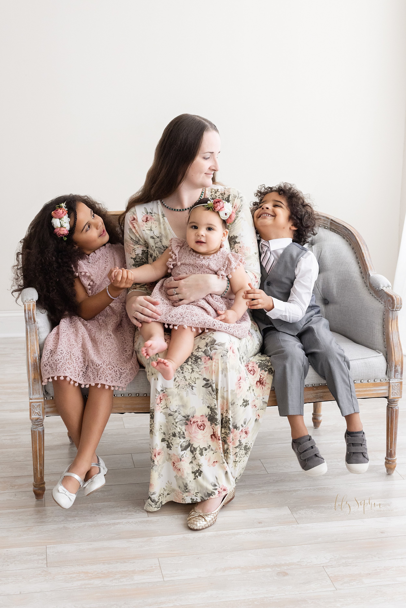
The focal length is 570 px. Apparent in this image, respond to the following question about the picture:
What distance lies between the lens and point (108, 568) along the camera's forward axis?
1614 mm

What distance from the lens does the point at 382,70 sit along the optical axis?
3840 millimetres

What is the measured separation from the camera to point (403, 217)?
4016mm

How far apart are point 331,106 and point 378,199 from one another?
2.40 ft

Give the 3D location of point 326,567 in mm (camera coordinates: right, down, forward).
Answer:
(352, 749, 1610)

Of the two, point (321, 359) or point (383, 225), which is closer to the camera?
point (321, 359)

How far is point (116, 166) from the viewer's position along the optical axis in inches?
149

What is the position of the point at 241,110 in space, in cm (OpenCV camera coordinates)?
(26, -130, 381)

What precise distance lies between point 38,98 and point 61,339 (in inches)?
92.5

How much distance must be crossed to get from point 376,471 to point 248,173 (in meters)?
2.36

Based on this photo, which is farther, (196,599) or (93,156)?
(93,156)

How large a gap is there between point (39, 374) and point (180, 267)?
0.60m

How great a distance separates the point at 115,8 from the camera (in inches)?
141

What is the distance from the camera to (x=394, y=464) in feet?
6.86

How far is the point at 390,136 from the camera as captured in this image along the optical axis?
156 inches

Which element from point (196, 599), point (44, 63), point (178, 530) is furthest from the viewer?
point (44, 63)

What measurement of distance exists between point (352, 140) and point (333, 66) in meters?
0.50

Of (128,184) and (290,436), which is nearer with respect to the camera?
(290,436)

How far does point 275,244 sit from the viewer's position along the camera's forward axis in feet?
7.19

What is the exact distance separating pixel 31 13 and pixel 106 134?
85 centimetres

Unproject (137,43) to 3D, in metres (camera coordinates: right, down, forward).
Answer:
(-0.42, -1.67, 3.63)

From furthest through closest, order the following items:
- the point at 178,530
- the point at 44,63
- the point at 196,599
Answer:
the point at 44,63 → the point at 178,530 → the point at 196,599

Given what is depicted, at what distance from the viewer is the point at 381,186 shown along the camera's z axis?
4.02 m
